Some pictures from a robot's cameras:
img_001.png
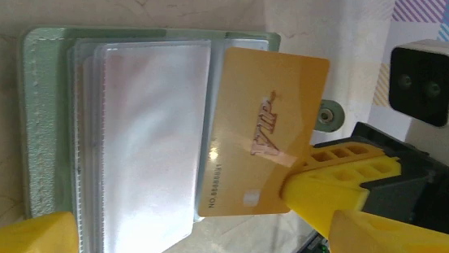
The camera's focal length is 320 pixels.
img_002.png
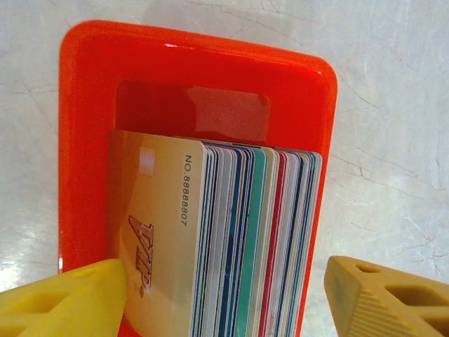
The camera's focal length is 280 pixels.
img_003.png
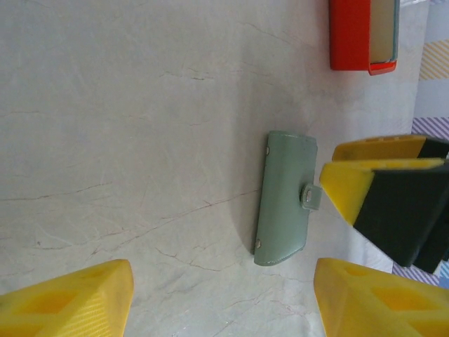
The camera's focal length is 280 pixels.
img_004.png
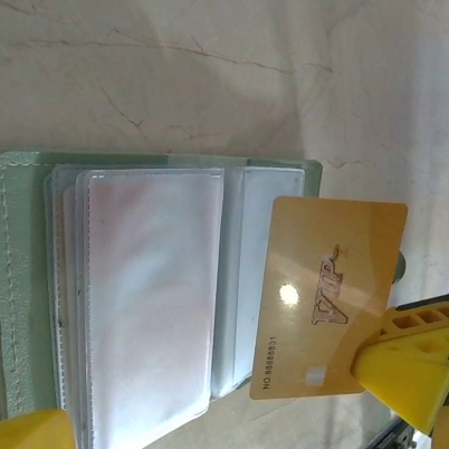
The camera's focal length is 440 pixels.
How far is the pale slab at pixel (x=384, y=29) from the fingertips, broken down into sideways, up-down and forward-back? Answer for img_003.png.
161 millimetres to the right; 79 millimetres up; 233 millimetres forward
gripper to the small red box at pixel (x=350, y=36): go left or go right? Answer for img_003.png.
Right
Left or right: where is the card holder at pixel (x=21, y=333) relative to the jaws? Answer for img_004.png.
Left
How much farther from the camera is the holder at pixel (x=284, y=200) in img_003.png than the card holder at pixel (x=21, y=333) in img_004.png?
102 millimetres
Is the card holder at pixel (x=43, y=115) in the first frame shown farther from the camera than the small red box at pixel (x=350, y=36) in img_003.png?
No
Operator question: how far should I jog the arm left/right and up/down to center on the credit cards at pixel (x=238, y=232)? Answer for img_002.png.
4 millimetres to the right; 12 millimetres up
